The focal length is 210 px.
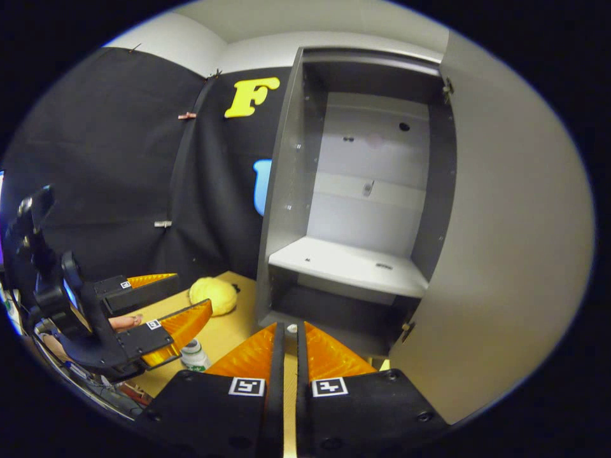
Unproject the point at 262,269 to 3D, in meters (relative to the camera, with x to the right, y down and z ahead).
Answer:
(-0.091, 0.098, 0.419)

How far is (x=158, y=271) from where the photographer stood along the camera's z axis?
84.9cm

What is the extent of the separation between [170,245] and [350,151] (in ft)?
3.174

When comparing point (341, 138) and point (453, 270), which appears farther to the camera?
point (341, 138)

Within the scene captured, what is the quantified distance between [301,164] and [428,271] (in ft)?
1.358

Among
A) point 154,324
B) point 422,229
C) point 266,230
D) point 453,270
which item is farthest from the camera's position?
point 422,229

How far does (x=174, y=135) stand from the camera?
0.807 metres

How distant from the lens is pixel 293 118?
38.2 centimetres

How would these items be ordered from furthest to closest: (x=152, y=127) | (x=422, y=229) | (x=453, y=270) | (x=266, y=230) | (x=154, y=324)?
(x=152, y=127) → (x=422, y=229) → (x=266, y=230) → (x=453, y=270) → (x=154, y=324)

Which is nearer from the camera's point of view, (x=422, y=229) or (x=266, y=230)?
(x=266, y=230)

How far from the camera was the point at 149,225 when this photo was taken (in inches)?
30.67

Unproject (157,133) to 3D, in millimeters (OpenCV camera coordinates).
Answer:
(-728, -559, 716)

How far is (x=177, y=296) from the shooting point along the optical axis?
0.635m

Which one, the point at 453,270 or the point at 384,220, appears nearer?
the point at 453,270

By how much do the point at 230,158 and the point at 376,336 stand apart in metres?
0.972

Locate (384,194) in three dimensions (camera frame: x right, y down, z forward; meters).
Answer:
(0.237, -0.116, 0.574)

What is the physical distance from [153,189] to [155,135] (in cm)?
31.9

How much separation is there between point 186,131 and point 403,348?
4.306 ft

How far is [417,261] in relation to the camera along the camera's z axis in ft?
1.589

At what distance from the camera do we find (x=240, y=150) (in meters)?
0.845

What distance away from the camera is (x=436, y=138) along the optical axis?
43.8 centimetres

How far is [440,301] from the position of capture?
0.258 m

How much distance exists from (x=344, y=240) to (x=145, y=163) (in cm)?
96.5
